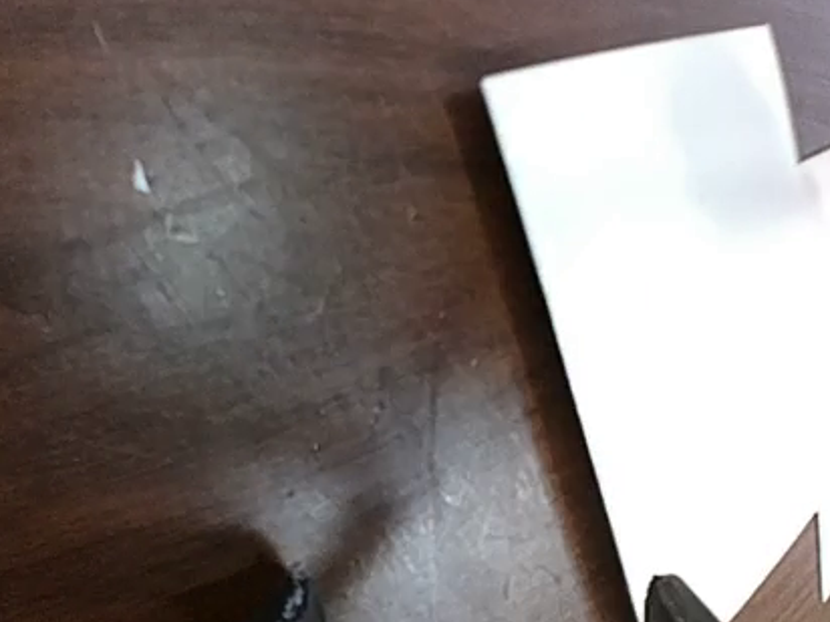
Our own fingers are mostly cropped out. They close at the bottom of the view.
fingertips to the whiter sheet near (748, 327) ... 11.7 cm
